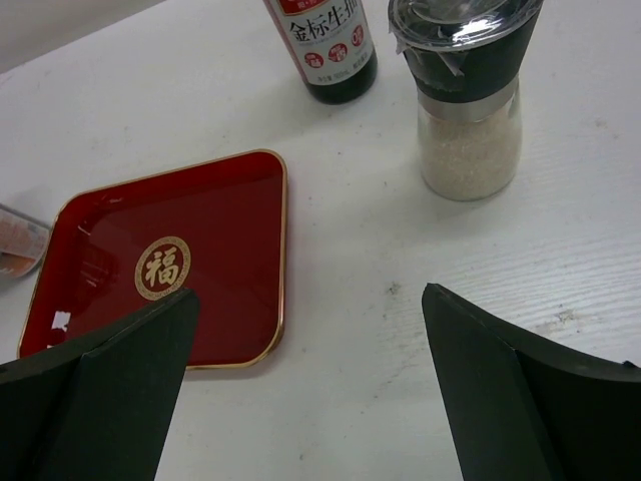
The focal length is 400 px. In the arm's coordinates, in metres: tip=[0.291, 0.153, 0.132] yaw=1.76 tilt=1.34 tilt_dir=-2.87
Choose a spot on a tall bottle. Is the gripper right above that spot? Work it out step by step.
Tall bottle: at (326, 35)
Where the gripper would land: (379, 350)
Error right in the picture: about -0.003 m
Error up in the picture: about 0.198 m
Picture right, in the arm's axes = (cos(yaw), sin(yaw)) = (cos(1.76), sin(1.76)) = (-0.188, 0.982)
Picture up, in the arm's axes = (-sin(yaw), cos(yaw)) = (-0.982, -0.188)
Move = error right * picture right + error up * picture up = -0.003 * (-0.188, 0.982) + 0.198 * (-0.982, -0.188) = (-0.194, -0.040) m
Goal = tip + move = (0.291, 0.153) + (-0.194, -0.040) = (0.097, 0.113) m
Distance to move = sqrt((-0.194)^2 + (-0.040)^2) = 0.198 m
Lined up (within 0.02 m)? 0.198 >= 0.02, so no
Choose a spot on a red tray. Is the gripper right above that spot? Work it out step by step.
Red tray: at (201, 227)
Where the gripper would land: (379, 350)
Error right in the picture: about -0.139 m
Error up in the picture: about 0.109 m
Picture right, in the arm's axes = (cos(yaw), sin(yaw)) = (cos(1.76), sin(1.76)) = (-0.188, 0.982)
Picture up, in the arm's axes = (-sin(yaw), cos(yaw)) = (-0.982, -0.188)
Move = error right * picture right + error up * picture up = -0.139 * (-0.188, 0.982) + 0.109 * (-0.982, -0.188) = (-0.081, -0.157) m
Goal = tip + move = (0.291, 0.153) + (-0.081, -0.157) = (0.210, -0.004) m
Distance to move = sqrt((-0.081)^2 + (-0.157)^2) = 0.177 m
Lined up (within 0.02 m)? 0.177 >= 0.02, so no
